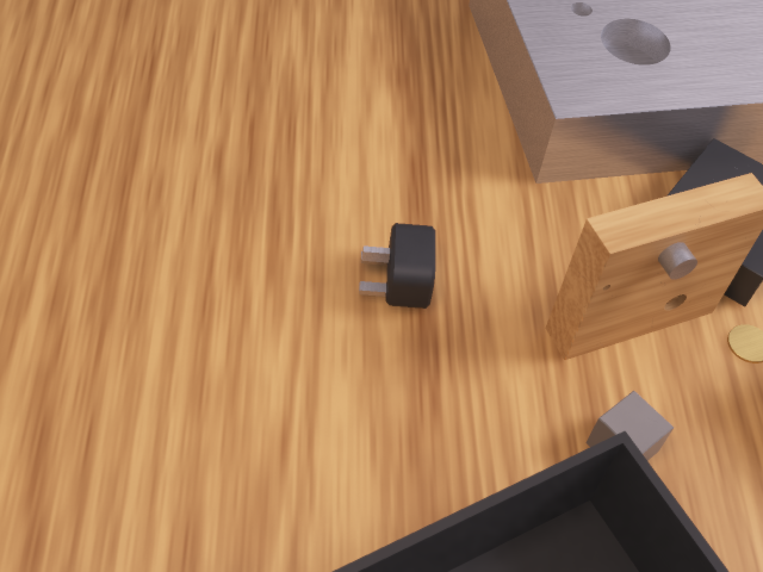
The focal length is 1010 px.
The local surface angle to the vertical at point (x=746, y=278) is 0°.
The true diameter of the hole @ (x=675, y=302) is 1.4 cm.
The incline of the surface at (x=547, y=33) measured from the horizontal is 0°.
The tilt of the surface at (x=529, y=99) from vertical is 0°.
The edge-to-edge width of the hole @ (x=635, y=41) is 4.4 cm.
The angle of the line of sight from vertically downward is 37°.
